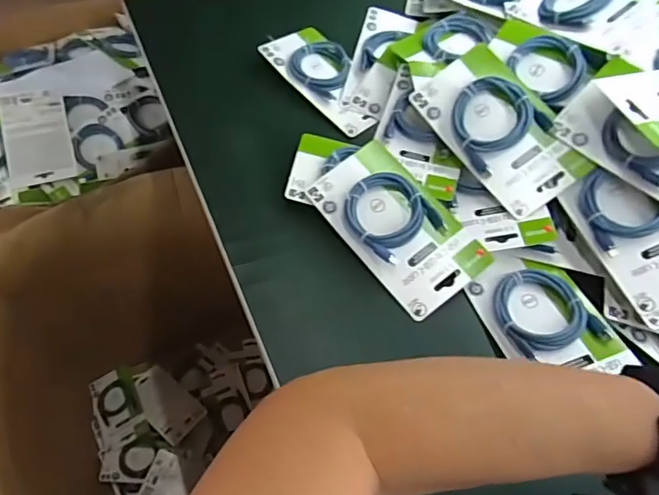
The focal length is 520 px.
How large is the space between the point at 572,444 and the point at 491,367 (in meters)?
0.054

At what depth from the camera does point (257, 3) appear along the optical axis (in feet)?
2.509

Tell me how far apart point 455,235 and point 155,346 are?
890 millimetres

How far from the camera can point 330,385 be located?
0.267 meters

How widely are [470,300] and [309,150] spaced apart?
0.787 ft

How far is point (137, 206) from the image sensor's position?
821mm

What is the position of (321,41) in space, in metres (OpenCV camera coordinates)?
(-0.013, -0.278, 0.696)

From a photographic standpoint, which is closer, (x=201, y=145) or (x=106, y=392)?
(x=201, y=145)

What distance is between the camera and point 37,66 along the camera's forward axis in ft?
2.977

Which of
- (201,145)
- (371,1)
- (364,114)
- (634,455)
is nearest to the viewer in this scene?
(634,455)

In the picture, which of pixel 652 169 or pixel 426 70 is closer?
pixel 652 169

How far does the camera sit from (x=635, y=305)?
50.0 cm

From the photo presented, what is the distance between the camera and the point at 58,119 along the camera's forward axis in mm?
838

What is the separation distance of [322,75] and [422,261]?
0.298m

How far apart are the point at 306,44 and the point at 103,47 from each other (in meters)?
0.499

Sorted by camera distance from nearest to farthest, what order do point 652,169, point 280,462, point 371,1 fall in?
point 280,462 → point 652,169 → point 371,1

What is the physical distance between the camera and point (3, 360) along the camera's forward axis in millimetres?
753

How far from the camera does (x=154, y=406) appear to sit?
112.7 cm

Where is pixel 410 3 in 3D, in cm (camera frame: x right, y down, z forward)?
(11.9, -36.1, 77.7)

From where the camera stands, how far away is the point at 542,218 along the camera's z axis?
525 millimetres

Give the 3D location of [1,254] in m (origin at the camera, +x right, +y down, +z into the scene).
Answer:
(-0.470, 0.011, 0.706)

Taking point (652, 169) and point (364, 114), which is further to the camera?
point (364, 114)

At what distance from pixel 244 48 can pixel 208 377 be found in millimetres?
770
